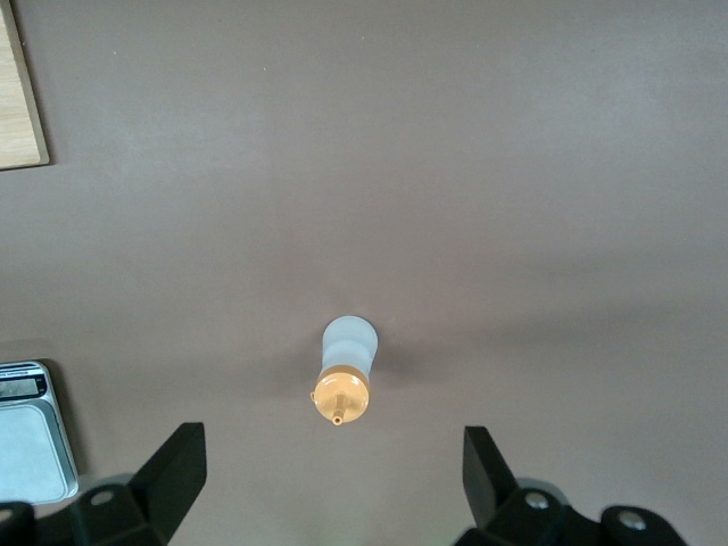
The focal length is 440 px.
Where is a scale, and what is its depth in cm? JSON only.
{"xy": [39, 474], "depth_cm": 58.5}
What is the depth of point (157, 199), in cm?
54.1
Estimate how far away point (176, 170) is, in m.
0.533
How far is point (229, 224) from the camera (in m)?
0.546
